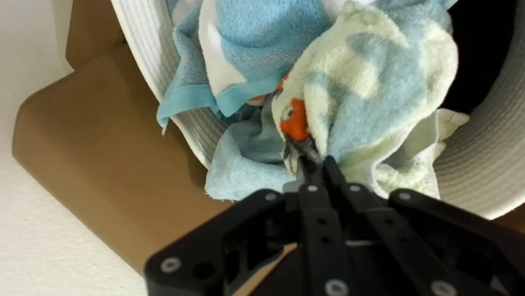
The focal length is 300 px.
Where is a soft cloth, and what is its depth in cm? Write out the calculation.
Location: (367, 82)
Opposite edges: (284, 81), (440, 103)
Span in pixels = sqrt((440 - 284)^2 + (103 - 81)^2) = 158 px
Physical span ≈ 8.4 cm
Distance from the camera = focal length * physical span / span in pixels = 300 * 8.4 / 158 = 15.9 cm
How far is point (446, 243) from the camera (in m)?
0.106
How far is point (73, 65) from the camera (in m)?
0.523
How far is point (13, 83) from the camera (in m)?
0.493
